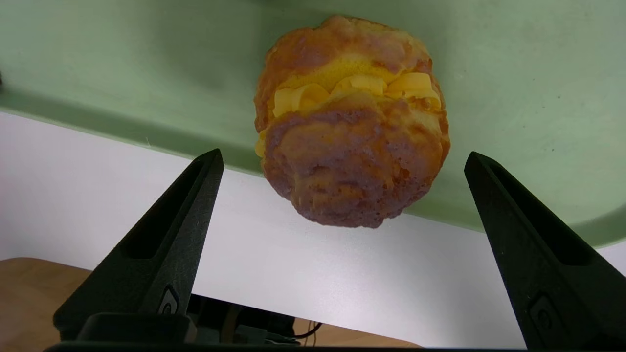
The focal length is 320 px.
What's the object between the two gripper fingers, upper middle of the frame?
A cream-filled pastry, possibly a fake one
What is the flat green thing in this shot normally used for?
It looks like a tray, normally used for holding or carrying items.
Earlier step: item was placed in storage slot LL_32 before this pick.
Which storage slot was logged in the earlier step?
LL_32
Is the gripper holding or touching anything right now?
Doesn't look like it, jaws are open
Tell me which of the pastry at pixel (349,132) and the point at (562,24) sits nearer to the lens.
the pastry at pixel (349,132)
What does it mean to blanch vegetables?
Boil briefly, then cool in ice water
